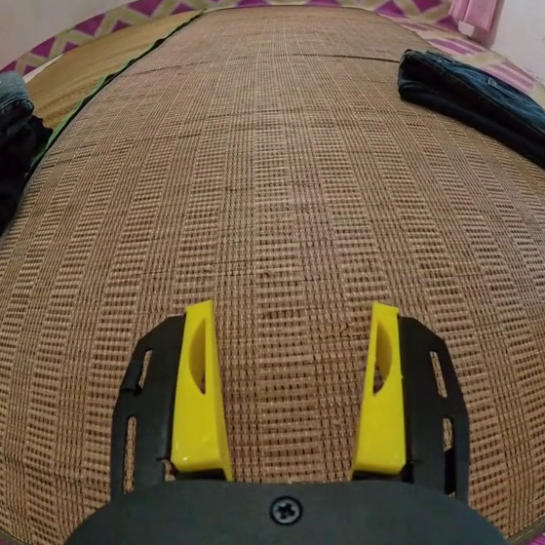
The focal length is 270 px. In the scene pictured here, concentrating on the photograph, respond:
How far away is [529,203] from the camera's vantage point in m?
0.18

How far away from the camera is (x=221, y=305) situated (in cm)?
13.7

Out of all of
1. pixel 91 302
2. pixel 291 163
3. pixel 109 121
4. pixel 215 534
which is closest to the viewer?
pixel 215 534

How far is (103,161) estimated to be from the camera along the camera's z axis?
0.737 feet

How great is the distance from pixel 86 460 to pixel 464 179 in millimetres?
317

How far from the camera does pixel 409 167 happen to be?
0.19 metres

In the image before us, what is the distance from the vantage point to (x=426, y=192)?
7.07 inches

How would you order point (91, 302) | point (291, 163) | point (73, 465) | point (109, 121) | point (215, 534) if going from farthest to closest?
point (109, 121), point (291, 163), point (91, 302), point (73, 465), point (215, 534)

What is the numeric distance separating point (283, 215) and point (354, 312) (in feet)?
0.24

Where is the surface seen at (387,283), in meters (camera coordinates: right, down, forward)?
(0.064, 0.005, 0.145)

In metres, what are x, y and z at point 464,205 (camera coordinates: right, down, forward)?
(0.144, -0.055, 0.175)

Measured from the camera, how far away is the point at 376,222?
169 mm

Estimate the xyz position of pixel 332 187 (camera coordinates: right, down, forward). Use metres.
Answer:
(0.040, -0.059, 0.181)

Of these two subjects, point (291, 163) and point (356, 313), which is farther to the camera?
point (291, 163)

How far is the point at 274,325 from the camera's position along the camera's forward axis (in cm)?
13.5

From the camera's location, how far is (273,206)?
0.17 m

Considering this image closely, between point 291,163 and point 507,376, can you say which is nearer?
point 507,376

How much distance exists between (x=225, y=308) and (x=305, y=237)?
2.40 inches

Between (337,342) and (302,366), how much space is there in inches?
0.82

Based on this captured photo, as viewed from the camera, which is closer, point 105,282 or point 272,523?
point 272,523

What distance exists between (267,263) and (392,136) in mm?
177

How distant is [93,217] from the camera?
18.2 centimetres

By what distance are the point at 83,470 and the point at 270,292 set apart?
13.4 cm
